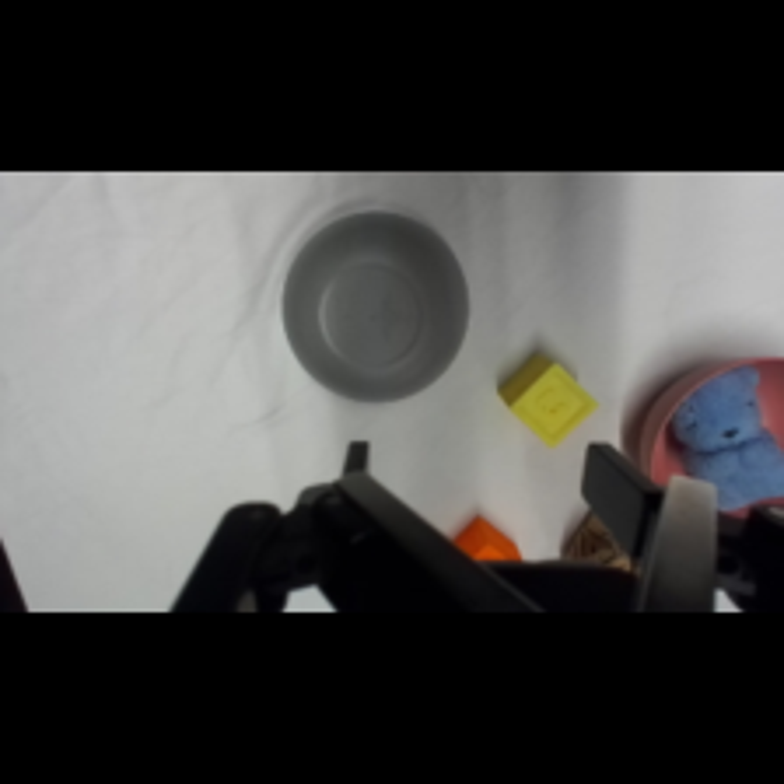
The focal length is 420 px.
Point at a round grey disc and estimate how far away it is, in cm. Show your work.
Location: (376, 302)
Edges: (376, 215), (376, 400)
Size in the image = 400 - 215 = 185 px
Real size ≈ 16.2 cm
Distance = focal length · real size / size in the image = 420 · 16.2 / 185 = 36.8 cm
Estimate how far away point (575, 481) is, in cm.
43.7
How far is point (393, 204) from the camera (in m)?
0.378
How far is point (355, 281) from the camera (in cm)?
34.4
